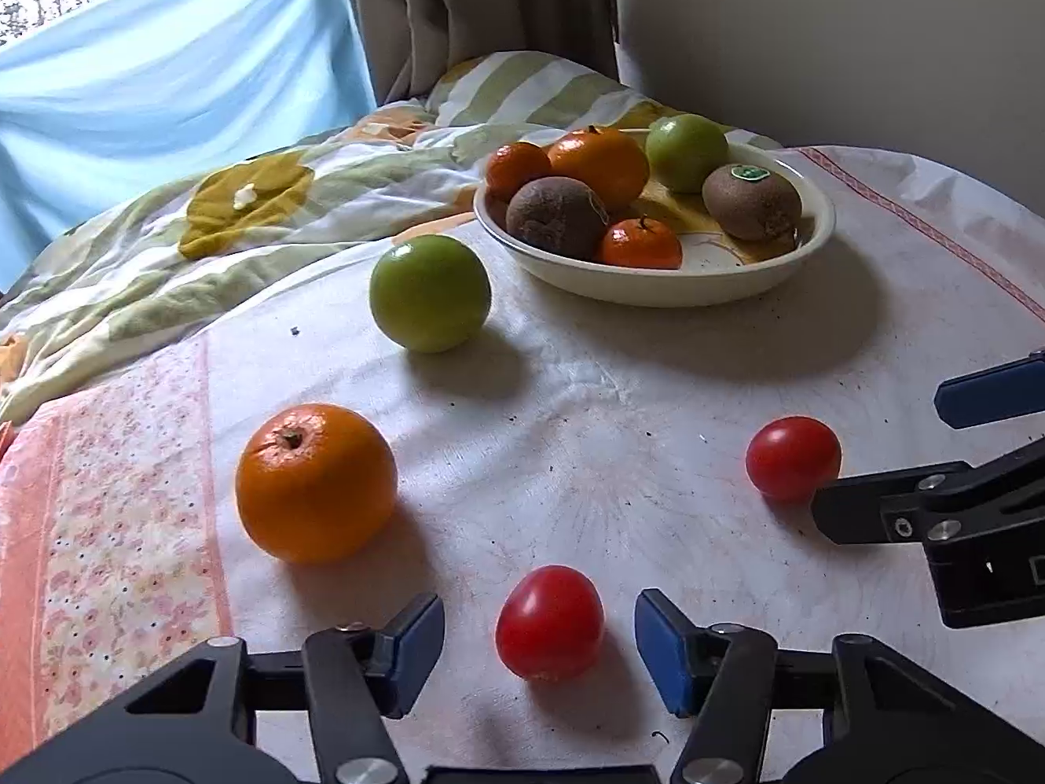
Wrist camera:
Input: Trimming the image from the bottom edge upward, which of the green apple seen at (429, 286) or the small red tomato seen at (551, 623) stays visible longer?
a) the small red tomato b) the green apple
Output: b) the green apple
Input: Using a heat-style depth colormap where near is light and far is dark, would the green apple or the small red tomato seen at (551, 623) be the darker patch? Choose the small red tomato seen at (551, 623) or the green apple.
a) the small red tomato b) the green apple
Output: b) the green apple
Input: Could the gripper sweep through the whole right half of the photo and hit the part of the pale blue cloth seen at (232, 55)?
a) yes b) no
Output: b) no
Input: Moving at the same steady speed straight from the camera, which could the gripper reach first, the small red tomato seen at (551, 623) or the green apple?
a) the small red tomato b) the green apple
Output: a) the small red tomato
Input: Scanning upward from the bottom edge of the image, which of the green apple or the small red tomato seen at (551, 623) do you hit last?
a) the green apple b) the small red tomato
Output: a) the green apple
Input: Going by the picture, should the pale blue cloth seen at (232, 55) be shifted right or left to make it more off-centre?
a) left b) right
Output: a) left
